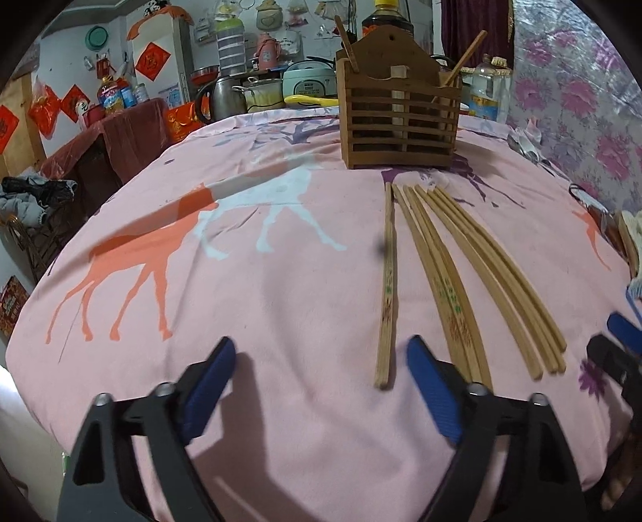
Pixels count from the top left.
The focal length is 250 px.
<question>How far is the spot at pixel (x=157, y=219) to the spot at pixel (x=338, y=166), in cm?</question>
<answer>21.4 cm</answer>
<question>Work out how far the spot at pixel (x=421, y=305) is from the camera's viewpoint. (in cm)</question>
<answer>13.5 cm</answer>
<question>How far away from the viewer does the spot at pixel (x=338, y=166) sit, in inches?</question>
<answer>10.9 in</answer>
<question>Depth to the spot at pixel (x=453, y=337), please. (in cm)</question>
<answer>11.6 cm</answer>
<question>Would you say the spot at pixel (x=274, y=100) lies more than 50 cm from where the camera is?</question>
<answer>yes</answer>
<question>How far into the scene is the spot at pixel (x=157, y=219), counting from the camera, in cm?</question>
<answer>20.9 cm</answer>
